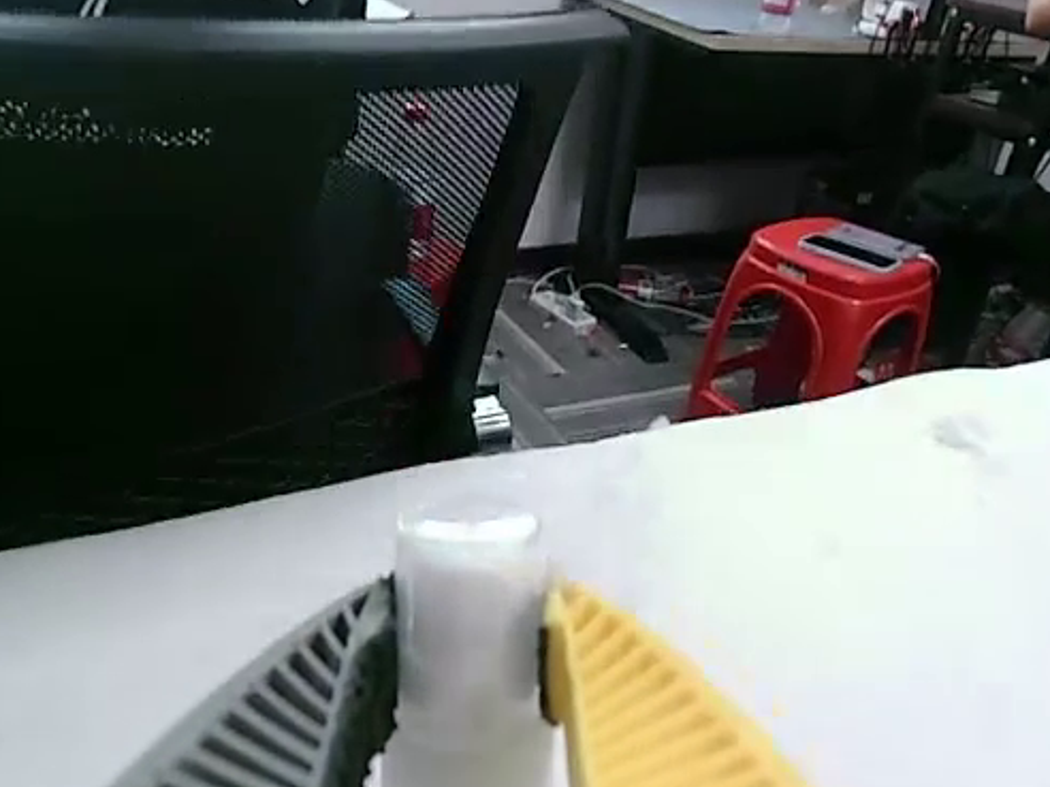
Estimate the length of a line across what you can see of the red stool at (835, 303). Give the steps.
Actual size ≈ 37.3 cm
Endpoints: (713, 325), (934, 287)
Size in pixels = sqrt((934 - 713)^2 + (325 - 287)^2) = 224 px
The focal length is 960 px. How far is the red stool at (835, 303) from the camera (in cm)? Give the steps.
Depth = focal length * actual size / size in pixels = 960 * 37.3 / 224 = 159.9 cm
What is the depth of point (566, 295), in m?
2.420
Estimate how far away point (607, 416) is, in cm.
193.6
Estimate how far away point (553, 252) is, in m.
2.550
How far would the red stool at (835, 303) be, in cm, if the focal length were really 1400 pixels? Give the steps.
Depth = focal length * actual size / size in pixels = 1400 * 37.3 / 224 = 233.1 cm
